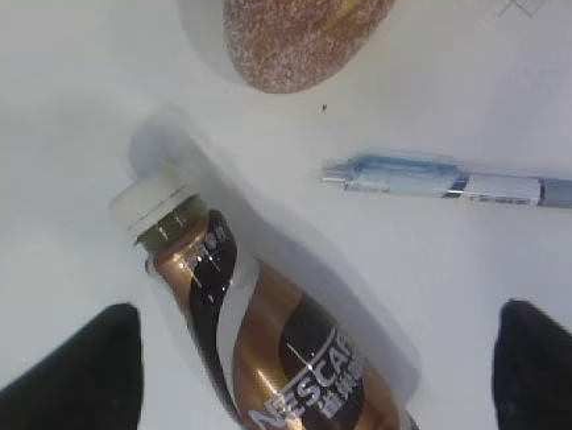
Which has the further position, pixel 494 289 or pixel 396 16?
pixel 494 289

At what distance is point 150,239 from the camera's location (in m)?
0.258

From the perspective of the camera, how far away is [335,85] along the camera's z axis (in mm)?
278

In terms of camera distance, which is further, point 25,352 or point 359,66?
point 25,352

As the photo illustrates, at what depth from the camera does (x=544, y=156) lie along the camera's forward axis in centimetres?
28.0

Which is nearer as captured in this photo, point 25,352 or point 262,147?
point 262,147

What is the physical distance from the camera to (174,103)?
0.930ft

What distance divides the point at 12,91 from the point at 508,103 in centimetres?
21.5

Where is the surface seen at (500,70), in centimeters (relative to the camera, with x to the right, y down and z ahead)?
(9.2, -6.2, 27.2)

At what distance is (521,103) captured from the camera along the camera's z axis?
27.5 centimetres

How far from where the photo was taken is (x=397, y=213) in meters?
0.290

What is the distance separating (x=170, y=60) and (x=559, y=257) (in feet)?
0.636

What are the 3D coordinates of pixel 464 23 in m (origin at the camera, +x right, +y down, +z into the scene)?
(0.075, -0.081, 0.268)

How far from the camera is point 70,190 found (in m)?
0.295

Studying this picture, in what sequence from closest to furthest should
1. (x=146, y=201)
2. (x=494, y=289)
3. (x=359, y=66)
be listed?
(x=146, y=201), (x=359, y=66), (x=494, y=289)

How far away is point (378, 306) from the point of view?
0.989 feet

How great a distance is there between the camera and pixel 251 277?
0.853 feet

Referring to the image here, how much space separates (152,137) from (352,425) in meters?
0.147

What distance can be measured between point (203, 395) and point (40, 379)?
0.764ft

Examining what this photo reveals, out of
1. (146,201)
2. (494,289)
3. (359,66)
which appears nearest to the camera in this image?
(146,201)

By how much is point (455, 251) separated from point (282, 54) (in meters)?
0.124

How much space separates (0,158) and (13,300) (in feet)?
0.217

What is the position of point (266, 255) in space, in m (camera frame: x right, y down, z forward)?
(-0.009, 0.018, 0.298)
